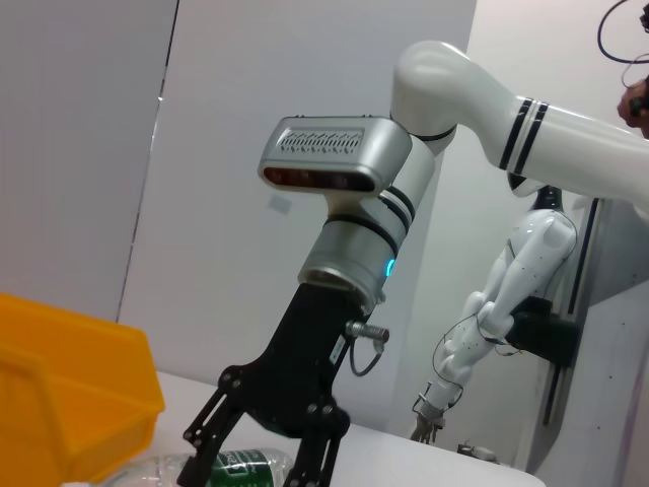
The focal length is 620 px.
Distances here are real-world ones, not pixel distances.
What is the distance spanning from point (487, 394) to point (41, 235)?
2.054 metres

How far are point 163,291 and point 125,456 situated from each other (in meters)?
0.389

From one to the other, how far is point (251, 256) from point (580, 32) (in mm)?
2524

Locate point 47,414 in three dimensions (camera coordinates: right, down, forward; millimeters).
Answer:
(-184, 115, 425)

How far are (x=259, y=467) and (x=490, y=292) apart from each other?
1.802 meters

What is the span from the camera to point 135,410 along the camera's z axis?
1.767 ft

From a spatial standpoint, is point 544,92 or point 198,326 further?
point 544,92

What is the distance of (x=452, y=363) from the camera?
194.4 cm

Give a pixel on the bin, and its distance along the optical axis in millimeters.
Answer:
[71,392], 556 millimeters

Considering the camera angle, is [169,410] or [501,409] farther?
[501,409]

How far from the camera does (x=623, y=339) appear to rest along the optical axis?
1.913 m

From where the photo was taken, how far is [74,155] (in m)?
0.796

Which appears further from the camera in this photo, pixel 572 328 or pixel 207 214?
pixel 572 328

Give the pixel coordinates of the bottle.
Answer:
(238, 469)

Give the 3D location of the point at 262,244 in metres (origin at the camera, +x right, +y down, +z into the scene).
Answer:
(-0.077, -0.003, 0.850)

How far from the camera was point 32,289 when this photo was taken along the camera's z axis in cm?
83.2

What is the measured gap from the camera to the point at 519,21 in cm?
283.5

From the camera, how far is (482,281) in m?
2.597

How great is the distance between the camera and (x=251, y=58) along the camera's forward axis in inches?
33.18
